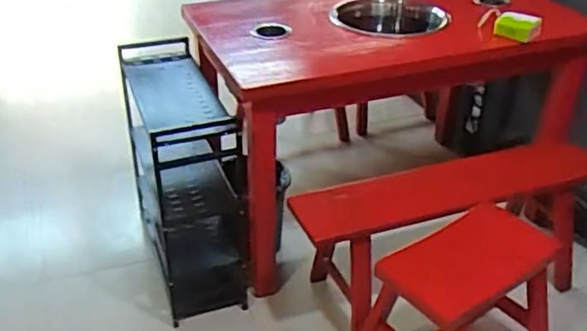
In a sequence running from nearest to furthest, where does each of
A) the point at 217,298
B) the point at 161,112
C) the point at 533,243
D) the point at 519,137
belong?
the point at 533,243 → the point at 161,112 → the point at 217,298 → the point at 519,137

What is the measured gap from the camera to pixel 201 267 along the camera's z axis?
5.743 feet

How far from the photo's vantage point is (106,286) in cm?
187.1

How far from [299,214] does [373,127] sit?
50.78 inches

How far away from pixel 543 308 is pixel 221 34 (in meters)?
1.174

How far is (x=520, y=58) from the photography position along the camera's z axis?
1742 millimetres

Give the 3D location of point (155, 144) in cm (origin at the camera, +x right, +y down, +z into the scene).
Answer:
(-33.7, -5.1, 148.2)

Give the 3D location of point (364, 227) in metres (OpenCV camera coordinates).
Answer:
(0.180, 0.157, 1.565)

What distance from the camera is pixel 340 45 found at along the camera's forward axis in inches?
66.69

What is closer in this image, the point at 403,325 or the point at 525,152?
the point at 403,325

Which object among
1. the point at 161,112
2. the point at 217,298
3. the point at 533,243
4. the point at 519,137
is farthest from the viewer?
the point at 519,137

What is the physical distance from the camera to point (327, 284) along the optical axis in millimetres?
1866

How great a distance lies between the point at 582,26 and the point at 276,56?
868 mm

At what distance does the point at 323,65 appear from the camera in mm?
1598

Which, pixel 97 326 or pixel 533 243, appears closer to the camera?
pixel 533 243

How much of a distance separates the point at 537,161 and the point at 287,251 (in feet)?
2.600

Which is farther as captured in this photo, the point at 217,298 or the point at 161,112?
the point at 217,298

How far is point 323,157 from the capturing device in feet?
8.450

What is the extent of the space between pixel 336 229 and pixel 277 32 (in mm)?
596

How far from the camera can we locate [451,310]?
4.216ft

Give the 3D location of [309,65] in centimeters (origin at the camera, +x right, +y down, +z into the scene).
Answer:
(4.2, -26.6, 163.0)

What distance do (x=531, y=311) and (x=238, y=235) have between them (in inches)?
31.34

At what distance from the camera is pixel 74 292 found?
73.91 inches
